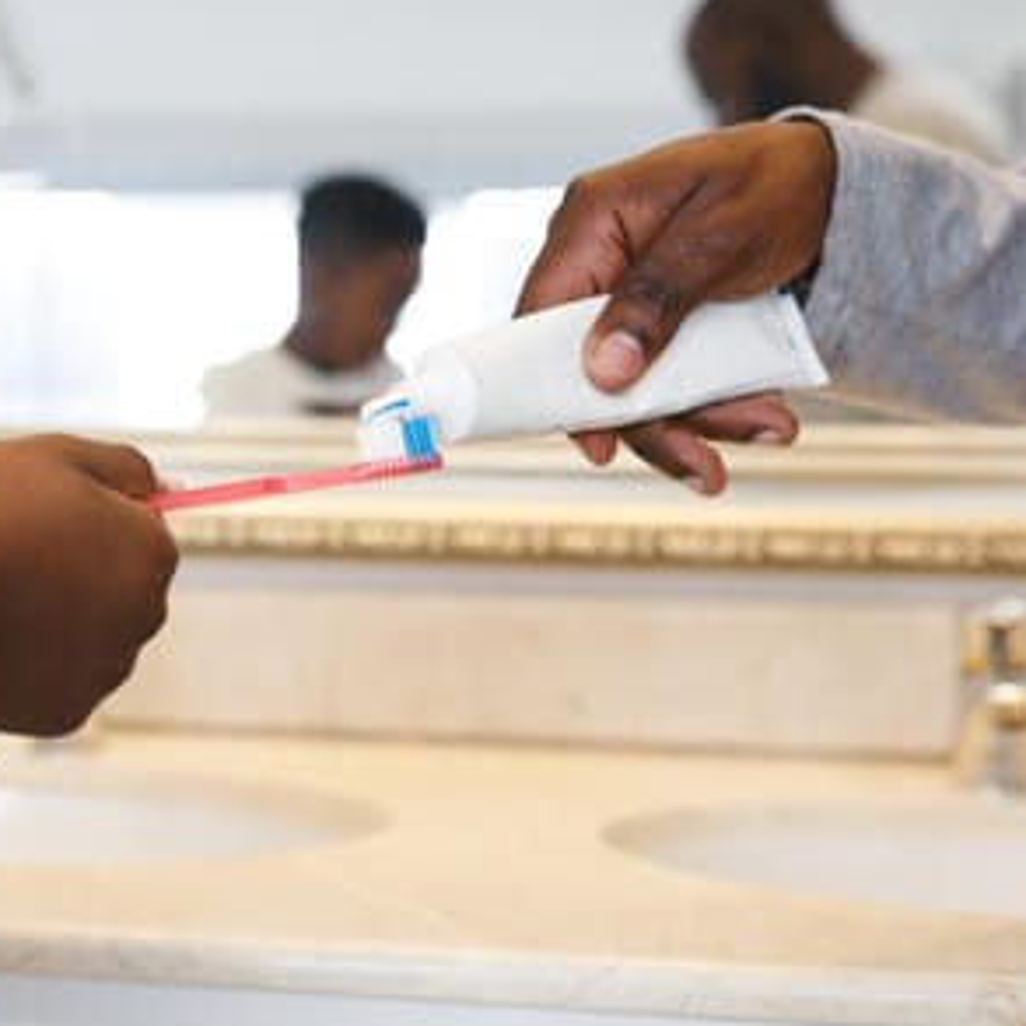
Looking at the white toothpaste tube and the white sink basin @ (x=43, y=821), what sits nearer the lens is the white toothpaste tube.
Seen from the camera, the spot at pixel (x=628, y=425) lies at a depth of 1.2 meters.
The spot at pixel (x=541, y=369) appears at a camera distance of 1.2 meters.
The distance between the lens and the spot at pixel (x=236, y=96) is 1.7 meters.
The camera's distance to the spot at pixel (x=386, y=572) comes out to 1.7 meters.
